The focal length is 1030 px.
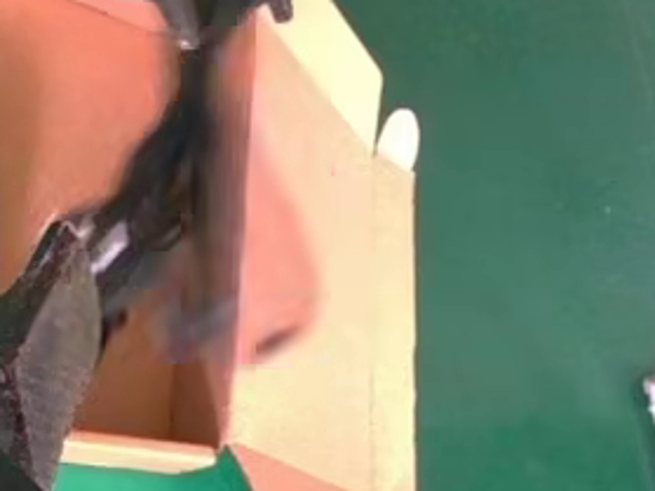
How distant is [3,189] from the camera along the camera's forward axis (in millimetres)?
483

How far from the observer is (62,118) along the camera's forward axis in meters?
0.52

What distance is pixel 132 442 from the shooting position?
0.46 meters

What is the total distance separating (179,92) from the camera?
557 millimetres

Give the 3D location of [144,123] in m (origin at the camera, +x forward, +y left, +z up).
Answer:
(0.542, 0.097, 0.065)

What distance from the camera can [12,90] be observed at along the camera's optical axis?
0.51m

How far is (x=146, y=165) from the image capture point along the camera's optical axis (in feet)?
1.74

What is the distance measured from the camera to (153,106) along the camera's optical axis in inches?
21.60

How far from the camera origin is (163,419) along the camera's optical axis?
1.622ft

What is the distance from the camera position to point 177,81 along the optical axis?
56.1cm
